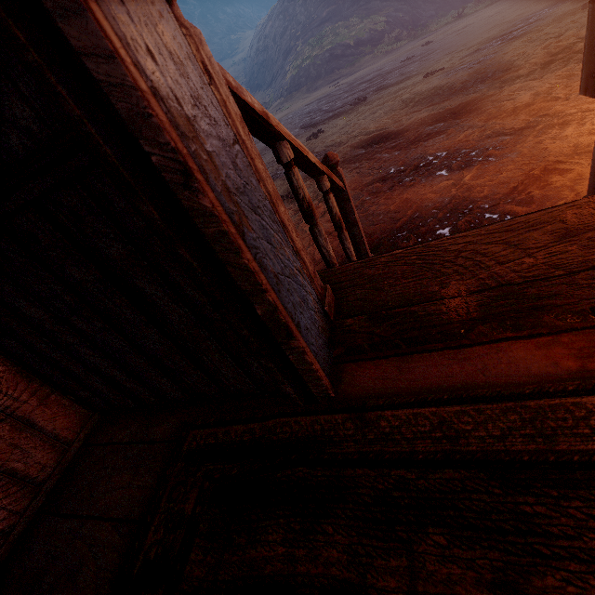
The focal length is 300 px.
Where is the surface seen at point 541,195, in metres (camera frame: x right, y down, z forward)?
(2.19, -0.91, 2.67)

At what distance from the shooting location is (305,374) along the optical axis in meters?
0.82

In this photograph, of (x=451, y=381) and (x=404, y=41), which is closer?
(x=451, y=381)

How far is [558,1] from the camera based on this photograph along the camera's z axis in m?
8.55

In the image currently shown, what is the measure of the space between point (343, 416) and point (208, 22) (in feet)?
221

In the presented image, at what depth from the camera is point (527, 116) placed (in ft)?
13.0

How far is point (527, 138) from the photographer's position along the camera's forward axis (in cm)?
352

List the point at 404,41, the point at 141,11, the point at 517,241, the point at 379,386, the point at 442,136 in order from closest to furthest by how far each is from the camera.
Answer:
1. the point at 141,11
2. the point at 379,386
3. the point at 517,241
4. the point at 442,136
5. the point at 404,41

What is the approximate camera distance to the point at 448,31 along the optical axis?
46.7ft

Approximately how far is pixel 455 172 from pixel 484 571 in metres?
4.07

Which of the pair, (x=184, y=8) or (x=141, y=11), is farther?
(x=184, y=8)

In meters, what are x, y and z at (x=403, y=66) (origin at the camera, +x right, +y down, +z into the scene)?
(4.23, -9.17, 11.81)

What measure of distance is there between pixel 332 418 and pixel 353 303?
44cm

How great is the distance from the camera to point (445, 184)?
353cm

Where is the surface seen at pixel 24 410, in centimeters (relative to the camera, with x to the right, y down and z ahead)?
(-102, 42, 111)

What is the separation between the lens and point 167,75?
536mm

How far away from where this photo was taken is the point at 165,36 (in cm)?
55

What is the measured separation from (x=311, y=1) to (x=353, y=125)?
90.0 ft

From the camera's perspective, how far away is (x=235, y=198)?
0.66 meters

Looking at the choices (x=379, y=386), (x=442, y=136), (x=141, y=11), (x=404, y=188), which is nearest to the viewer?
(x=141, y=11)

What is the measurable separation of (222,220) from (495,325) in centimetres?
198

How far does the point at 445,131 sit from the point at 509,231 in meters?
4.73

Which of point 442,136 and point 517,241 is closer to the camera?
point 517,241
